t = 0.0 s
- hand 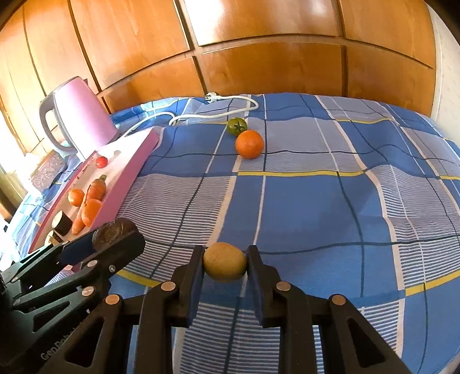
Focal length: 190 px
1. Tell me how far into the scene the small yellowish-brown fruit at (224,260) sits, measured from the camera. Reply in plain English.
Roughly 9.9 centimeters.
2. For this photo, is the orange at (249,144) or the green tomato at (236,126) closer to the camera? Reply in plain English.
Pretty sure it's the orange.
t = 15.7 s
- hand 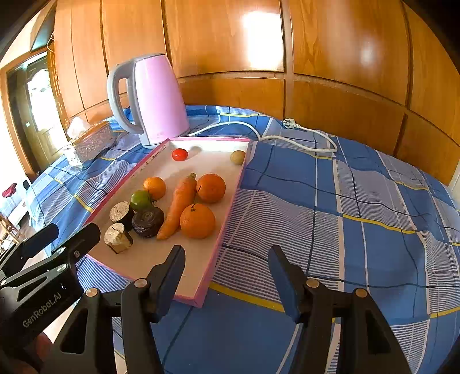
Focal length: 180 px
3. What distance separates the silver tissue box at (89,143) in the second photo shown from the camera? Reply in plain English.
The camera is 41.0 centimeters from the silver tissue box at (89,143) in the second photo shown.
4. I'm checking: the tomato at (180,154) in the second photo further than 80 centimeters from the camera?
No.
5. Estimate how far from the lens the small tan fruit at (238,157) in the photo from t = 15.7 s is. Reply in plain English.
The small tan fruit at (238,157) in the photo from t = 15.7 s sits about 30.0 centimeters away.
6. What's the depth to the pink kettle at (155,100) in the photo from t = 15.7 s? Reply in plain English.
It's about 33.8 centimeters away.
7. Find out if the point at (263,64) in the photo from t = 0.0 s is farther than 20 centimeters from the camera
Yes.
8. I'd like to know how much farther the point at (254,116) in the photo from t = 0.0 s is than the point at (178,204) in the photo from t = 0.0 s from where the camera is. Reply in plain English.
The gap is 12.9 centimeters.
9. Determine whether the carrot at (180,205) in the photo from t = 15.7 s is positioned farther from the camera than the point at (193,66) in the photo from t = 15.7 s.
No.
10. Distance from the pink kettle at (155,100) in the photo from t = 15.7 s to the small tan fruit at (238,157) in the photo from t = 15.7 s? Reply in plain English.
It comes to 24.3 centimeters.
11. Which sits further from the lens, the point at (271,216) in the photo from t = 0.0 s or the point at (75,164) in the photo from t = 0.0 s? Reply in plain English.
The point at (75,164) in the photo from t = 0.0 s, by depth.
